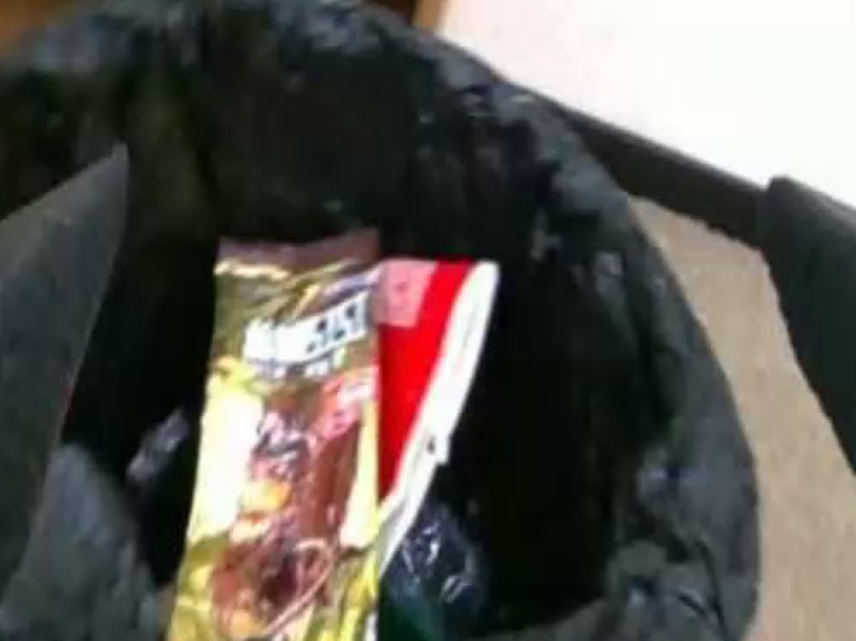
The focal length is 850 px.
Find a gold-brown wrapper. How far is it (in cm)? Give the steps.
Position in the image: (284, 465)
Edge pixels: (201, 443), (375, 447)
Size in the image = sqrt((375 - 201)^2 + (447 - 443)^2) = 174 px
Physical size: about 7.1 cm
Depth = focal length * physical size / size in the image = 850 * 7.1 / 174 = 34.7 cm
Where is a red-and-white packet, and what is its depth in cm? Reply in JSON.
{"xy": [434, 346], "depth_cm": 34.9}
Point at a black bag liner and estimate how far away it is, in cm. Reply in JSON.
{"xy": [657, 346], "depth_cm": 27.6}
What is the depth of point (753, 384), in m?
0.72
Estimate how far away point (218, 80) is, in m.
0.34
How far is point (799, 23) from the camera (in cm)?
73.9
